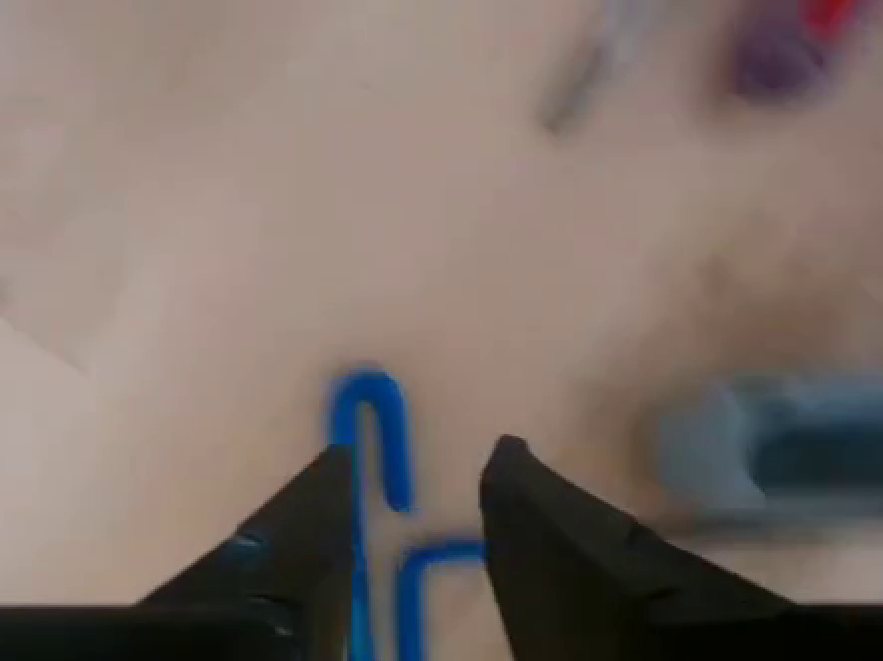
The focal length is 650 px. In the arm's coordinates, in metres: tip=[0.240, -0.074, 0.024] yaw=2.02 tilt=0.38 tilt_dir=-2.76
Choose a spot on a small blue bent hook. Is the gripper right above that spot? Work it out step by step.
Small blue bent hook: at (395, 452)
Where the gripper would land: (399, 453)
Gap right in the image ≈ -0.001 m
Gap up in the image ≈ 0.000 m
Image right, in the arm's axes = (cos(yaw), sin(yaw)) = (cos(2.02), sin(2.02)) = (-0.434, 0.901)
Image up, in the arm's axes = (-sin(yaw), cos(yaw)) = (-0.901, -0.434)
Move = gap right × image right + gap up × image up = -0.001 × (-0.434, 0.901) + 0.000 × (-0.901, -0.434) = (0.000, -0.001) m
Target = tip + move = (0.240, -0.074) + (0.000, -0.001) = (0.240, -0.075) m
Distance to move = √(0.000² + (-0.001)²) = 0.001 m
Lined up (within 0.02 m)? 0.001 < 0.02, so yes
